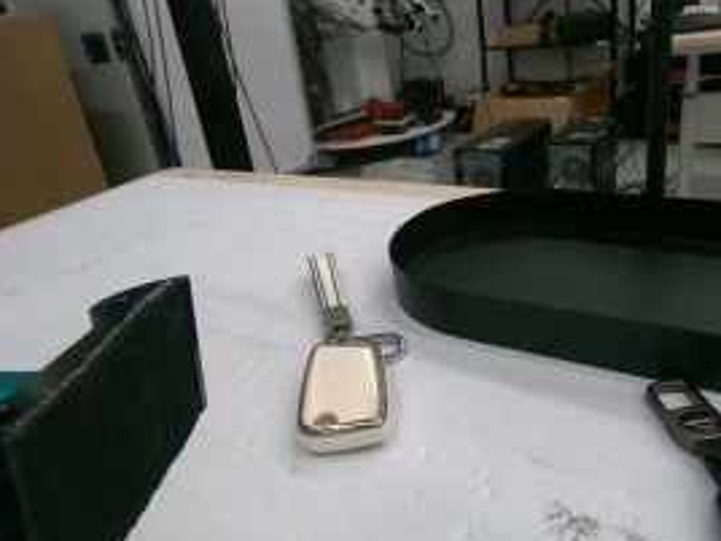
The image puts the spot at [369, 44] at a depth of 3.16 meters.
As far as I can tell, the spot at [383, 367] is 0.28 meters from the camera.
The distance from the spot at [383, 367] to the spot at [490, 65] is 3.30 meters.
The spot at [461, 380] is at a depth of 0.28 meters.
The spot at [490, 65] is more remote from the camera than the spot at [141, 122] by 1.23 meters.
